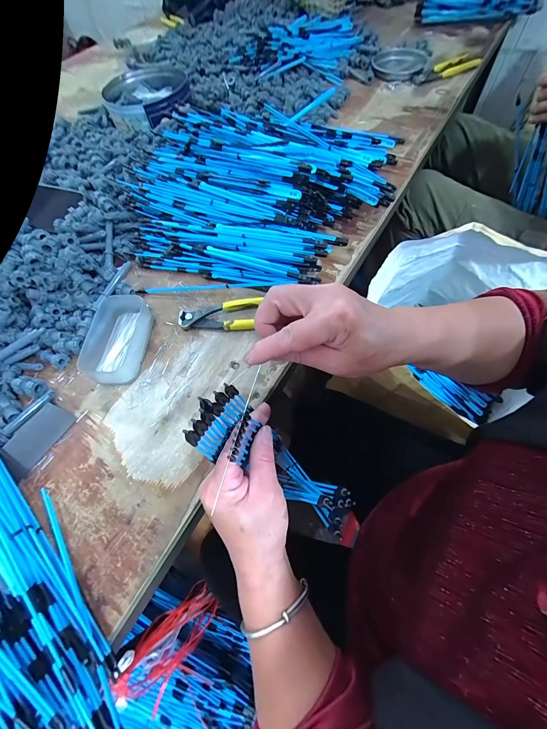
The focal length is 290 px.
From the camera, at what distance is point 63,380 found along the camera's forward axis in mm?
390

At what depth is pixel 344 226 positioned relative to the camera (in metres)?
0.486

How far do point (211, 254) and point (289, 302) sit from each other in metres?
0.283

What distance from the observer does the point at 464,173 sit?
0.823 metres

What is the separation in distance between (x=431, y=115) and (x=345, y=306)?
0.725 metres

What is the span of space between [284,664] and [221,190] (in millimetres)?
533

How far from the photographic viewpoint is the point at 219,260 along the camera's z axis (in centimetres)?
44.5

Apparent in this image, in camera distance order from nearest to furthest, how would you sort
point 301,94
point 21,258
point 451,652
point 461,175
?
point 451,652 < point 21,258 < point 301,94 < point 461,175

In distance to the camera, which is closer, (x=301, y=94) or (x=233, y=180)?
(x=233, y=180)

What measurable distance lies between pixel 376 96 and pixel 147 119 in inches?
21.23

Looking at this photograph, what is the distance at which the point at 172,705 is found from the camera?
0.499 metres

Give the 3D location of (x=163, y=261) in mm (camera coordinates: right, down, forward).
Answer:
(-173, -162, 460)

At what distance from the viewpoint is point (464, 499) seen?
19.9 cm

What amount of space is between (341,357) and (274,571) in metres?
0.168

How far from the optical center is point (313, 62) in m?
0.799

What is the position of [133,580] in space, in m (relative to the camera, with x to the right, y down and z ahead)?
(-0.132, 0.203, 0.278)

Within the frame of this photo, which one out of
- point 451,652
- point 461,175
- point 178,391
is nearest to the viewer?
point 451,652

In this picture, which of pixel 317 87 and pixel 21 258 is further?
pixel 317 87

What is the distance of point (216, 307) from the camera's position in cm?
40.9

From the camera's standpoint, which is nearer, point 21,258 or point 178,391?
point 178,391

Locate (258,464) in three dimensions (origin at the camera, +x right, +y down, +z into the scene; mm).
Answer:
(-12, 80, 236)

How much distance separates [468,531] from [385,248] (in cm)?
85.6

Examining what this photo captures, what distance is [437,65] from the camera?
699 mm
